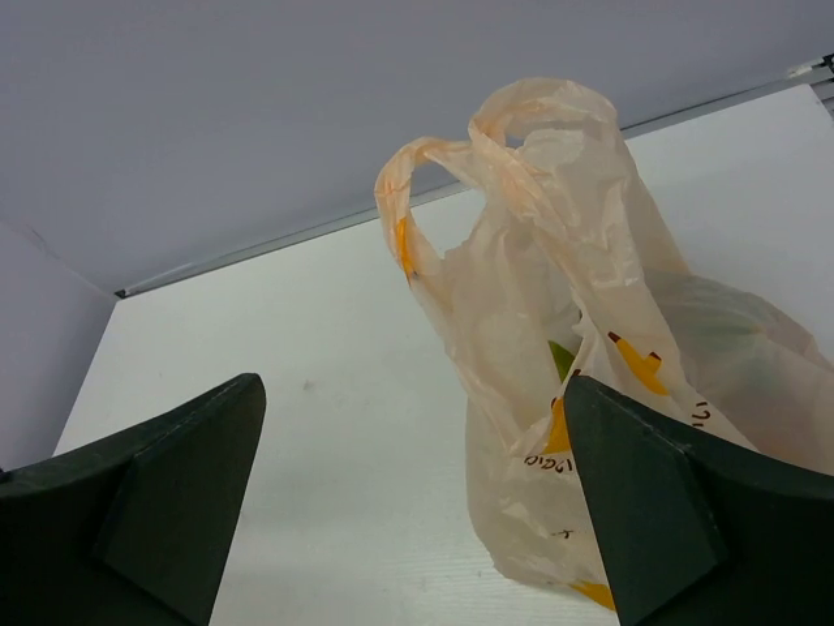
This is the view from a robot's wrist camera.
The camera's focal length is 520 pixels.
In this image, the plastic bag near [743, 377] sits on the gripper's right.
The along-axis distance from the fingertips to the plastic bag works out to 9.6 cm.
